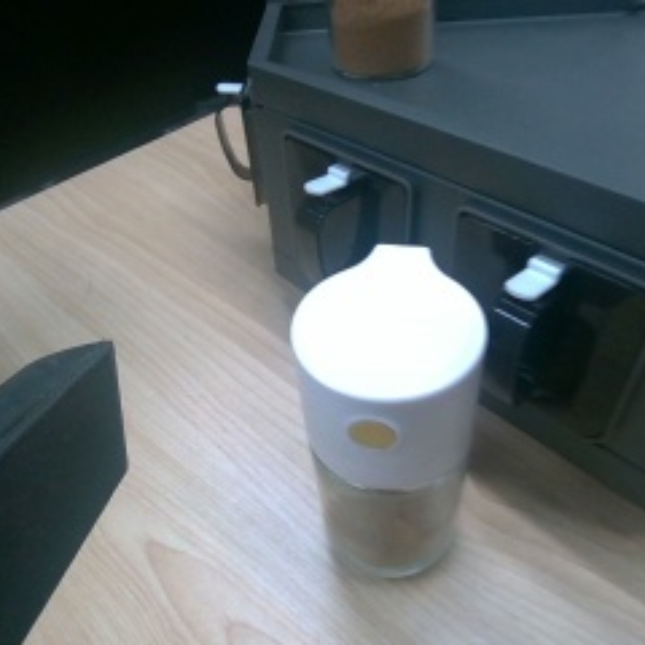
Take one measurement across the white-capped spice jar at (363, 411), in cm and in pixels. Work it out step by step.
Physical span ~ 5.8 cm
Endpoints: (302, 411), (474, 411)
Span in pixels = 474 - 302 = 172 px
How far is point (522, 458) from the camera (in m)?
0.305
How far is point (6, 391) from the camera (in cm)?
7.6
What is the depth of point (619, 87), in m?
0.313
